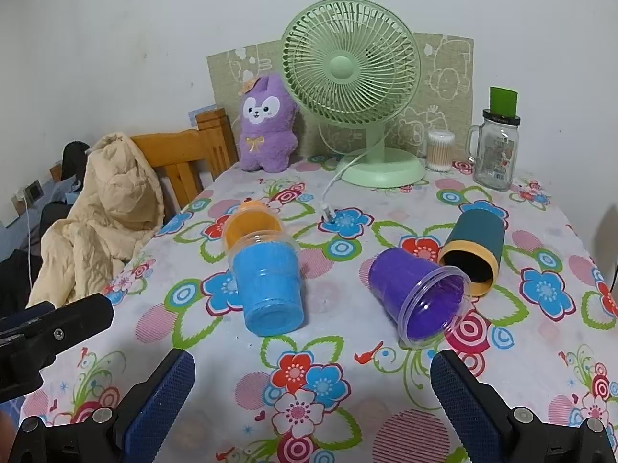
(1) Should a gripper that must stay clear of the orange cup at <251, 217> avoid moving right from the green fan, as seen by the camera?
(A) yes
(B) no
Solution: B
(2) Name the side of the green fan where the orange cup at <251, 217> isn't, right or left.
(A) left
(B) right
Solution: B
